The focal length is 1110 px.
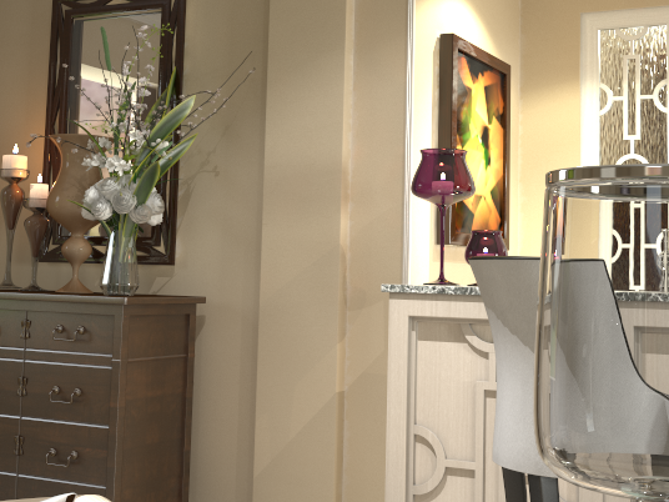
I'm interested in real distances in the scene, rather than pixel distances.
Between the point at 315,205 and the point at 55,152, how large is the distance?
1.12 metres

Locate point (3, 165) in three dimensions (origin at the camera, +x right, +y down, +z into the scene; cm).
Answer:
(-116, -30, 386)

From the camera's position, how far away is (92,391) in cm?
338

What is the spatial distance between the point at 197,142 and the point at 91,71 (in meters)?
0.56

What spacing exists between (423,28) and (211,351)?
1.27 m

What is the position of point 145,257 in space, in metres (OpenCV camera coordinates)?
(-0.65, 0.02, 3.81)

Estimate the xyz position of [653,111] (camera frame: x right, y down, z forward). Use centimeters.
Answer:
(120, -52, 415)

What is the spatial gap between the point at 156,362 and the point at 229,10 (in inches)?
47.5

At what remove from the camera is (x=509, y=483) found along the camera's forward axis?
2.30 m

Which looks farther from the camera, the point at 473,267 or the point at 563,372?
the point at 473,267

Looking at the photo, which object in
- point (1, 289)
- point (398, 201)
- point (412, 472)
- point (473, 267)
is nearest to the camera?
point (473, 267)

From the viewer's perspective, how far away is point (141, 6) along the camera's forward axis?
3857 mm

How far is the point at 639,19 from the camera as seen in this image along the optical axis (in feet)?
13.7

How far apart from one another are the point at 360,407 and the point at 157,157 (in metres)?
0.99

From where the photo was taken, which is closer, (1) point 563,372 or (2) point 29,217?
(1) point 563,372

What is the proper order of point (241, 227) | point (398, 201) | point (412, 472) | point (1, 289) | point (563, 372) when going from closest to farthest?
point (563, 372) → point (412, 472) → point (398, 201) → point (241, 227) → point (1, 289)

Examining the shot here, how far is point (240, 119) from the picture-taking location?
3692mm

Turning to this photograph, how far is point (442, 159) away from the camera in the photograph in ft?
10.1

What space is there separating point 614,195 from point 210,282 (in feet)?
9.33

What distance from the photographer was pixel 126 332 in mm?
3342

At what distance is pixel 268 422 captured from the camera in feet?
11.6

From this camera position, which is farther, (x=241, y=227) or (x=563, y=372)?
(x=241, y=227)

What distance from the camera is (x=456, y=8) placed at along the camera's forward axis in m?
3.75
